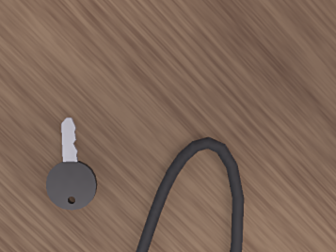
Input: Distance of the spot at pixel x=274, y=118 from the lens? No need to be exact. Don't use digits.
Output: twenty centimetres
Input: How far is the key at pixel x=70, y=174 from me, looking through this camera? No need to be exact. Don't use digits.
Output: nineteen centimetres
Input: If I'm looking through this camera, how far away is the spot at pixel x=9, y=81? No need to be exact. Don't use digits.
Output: nineteen centimetres
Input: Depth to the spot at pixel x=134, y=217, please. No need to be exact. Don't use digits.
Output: twenty centimetres
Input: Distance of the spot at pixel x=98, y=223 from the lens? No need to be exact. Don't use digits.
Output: twenty centimetres
